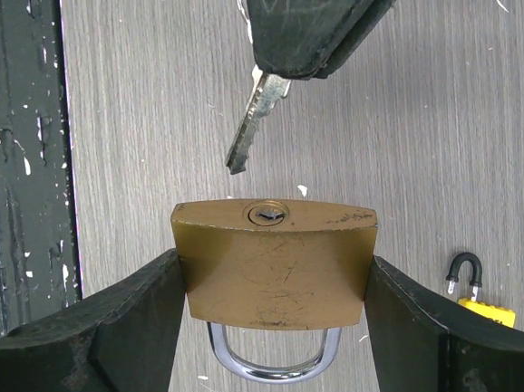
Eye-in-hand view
gripper opening for the brass padlock located at x=273, y=249:
6.4 cm
distance the brass padlock located at x=273, y=249 to the keyhole located at x=266, y=215:
1.1 cm
estimated depth of the brass padlock located at x=273, y=249:
12.6 cm
